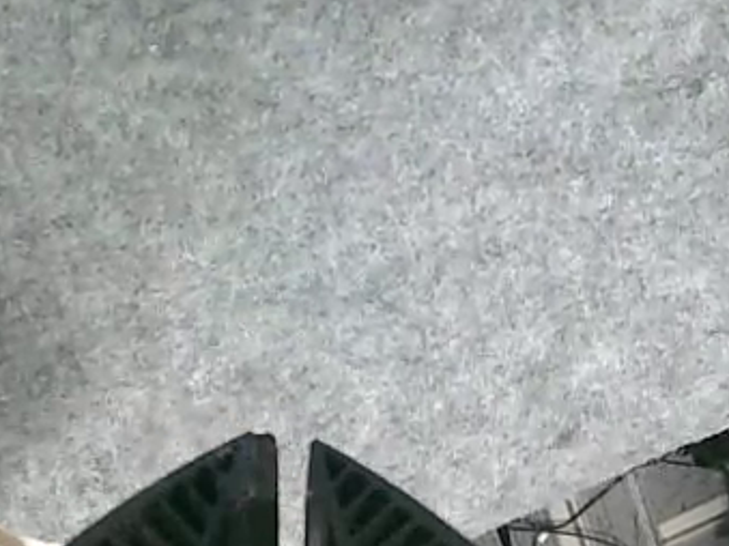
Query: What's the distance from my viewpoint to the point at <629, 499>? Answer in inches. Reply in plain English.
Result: Roughly 44.1 inches from the viewpoint.
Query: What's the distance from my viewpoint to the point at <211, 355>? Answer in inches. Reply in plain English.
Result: Roughly 9.7 inches from the viewpoint.
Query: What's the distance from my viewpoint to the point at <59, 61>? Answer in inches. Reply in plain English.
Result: Roughly 8.7 inches from the viewpoint.
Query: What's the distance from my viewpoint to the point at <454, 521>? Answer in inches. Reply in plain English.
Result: Roughly 10.9 inches from the viewpoint.
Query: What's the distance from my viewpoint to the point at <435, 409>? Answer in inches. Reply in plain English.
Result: Roughly 10.4 inches from the viewpoint.
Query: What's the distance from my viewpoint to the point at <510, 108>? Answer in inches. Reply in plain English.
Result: Roughly 9.8 inches from the viewpoint.
